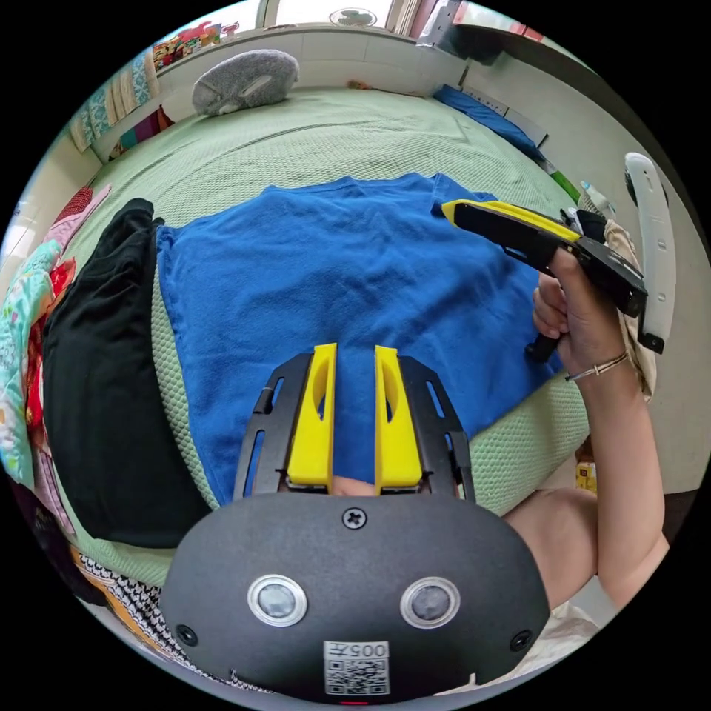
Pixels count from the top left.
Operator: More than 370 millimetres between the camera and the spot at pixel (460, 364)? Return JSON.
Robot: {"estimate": false}
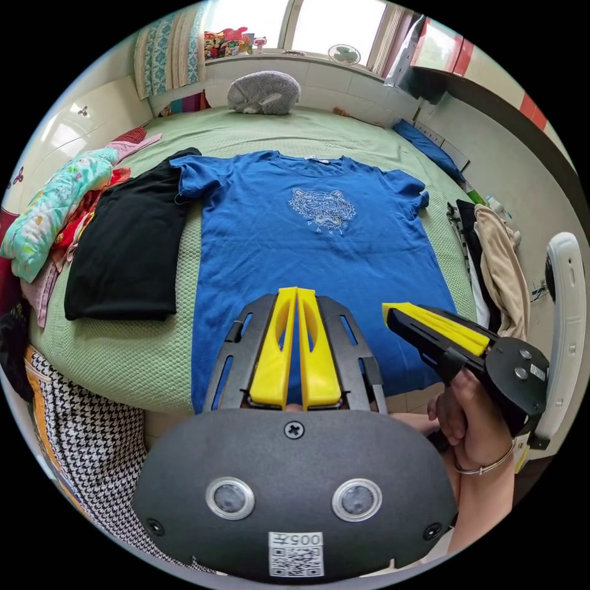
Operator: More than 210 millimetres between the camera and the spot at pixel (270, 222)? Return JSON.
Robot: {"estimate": true}
